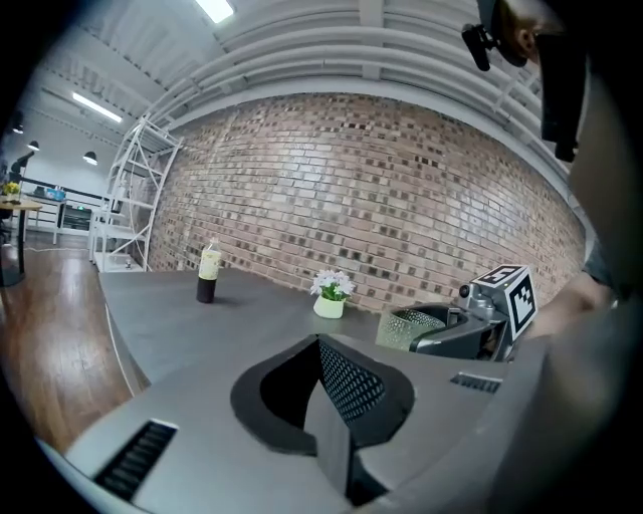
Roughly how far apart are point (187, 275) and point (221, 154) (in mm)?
1187

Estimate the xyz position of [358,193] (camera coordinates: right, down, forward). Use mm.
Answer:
(220, -380, 855)

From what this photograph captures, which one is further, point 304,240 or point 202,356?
point 304,240

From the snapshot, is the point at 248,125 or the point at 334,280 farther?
the point at 248,125

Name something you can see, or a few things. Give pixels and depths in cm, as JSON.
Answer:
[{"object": "cup", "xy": [410, 327], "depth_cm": 12.6}]

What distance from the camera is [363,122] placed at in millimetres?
857

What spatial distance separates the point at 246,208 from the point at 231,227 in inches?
7.24

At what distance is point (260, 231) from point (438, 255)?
1.120 metres

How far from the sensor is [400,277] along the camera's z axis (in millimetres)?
800

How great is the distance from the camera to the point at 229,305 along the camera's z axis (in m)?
0.468

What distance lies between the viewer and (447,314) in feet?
0.553

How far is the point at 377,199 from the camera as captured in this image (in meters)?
0.834

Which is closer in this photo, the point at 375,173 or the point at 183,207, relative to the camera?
the point at 375,173

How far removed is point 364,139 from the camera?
33.63 inches

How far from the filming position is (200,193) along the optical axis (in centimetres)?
110.7

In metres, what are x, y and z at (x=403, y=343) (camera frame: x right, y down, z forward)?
(0.081, 0.086, 0.127)

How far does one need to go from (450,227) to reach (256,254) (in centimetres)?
124.1

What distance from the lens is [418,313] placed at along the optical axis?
0.637 ft
